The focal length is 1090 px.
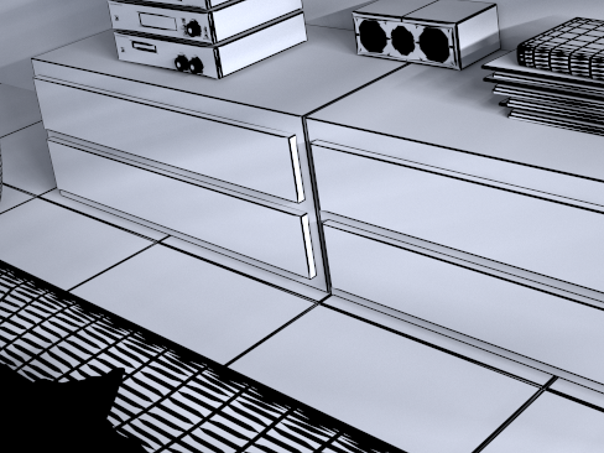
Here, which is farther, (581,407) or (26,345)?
(581,407)

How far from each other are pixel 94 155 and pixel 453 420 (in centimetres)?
140

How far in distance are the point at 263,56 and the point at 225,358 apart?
0.81 meters

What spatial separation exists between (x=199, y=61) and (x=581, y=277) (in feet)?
3.83

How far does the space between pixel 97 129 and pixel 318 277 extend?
2.71 ft

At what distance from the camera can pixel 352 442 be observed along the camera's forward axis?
1249mm

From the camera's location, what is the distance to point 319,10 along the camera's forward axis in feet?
10.0

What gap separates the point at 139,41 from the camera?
2917 mm

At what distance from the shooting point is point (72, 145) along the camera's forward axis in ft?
10.5

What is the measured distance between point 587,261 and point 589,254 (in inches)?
0.7

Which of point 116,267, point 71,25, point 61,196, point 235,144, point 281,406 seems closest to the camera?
point 281,406

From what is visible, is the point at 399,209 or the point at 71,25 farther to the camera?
the point at 71,25

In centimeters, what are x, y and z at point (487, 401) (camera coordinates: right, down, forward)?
(36, 33, 220)

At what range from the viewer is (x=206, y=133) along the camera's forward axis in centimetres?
269

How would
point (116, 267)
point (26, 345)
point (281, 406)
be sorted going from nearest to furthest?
point (281, 406), point (26, 345), point (116, 267)

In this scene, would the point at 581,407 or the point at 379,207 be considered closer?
the point at 581,407

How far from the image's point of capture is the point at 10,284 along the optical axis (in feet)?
5.55

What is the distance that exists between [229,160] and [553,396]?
94 centimetres

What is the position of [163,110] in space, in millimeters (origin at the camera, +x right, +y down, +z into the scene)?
(-353, -293, 2776)

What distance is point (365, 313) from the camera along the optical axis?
2542 millimetres

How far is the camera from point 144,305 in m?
2.72

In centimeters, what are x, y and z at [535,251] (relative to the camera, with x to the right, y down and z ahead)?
(44, 4, 210)

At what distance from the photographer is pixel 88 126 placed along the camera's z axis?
3072mm
